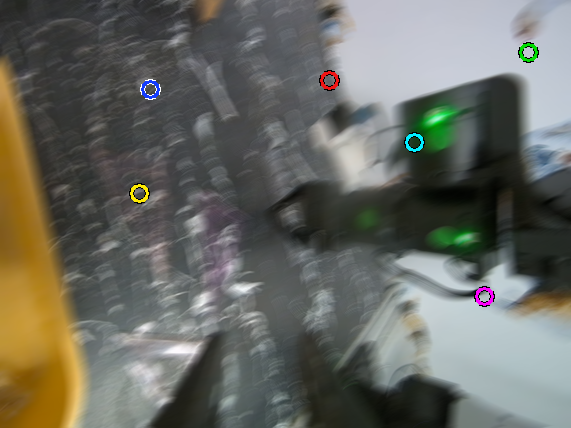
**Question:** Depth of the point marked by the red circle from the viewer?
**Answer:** 50.8 cm

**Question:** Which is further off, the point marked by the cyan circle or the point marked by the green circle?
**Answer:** The point marked by the green circle

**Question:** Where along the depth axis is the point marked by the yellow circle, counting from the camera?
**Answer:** 20.9 cm

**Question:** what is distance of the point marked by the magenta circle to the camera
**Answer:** 51.3 cm

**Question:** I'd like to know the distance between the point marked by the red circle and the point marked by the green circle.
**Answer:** 30.8 cm

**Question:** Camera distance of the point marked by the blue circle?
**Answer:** 23.0 cm

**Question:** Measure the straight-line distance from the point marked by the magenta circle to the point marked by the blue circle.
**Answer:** 65.9 cm

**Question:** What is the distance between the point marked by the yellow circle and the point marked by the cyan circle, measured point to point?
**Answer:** 23.6 cm

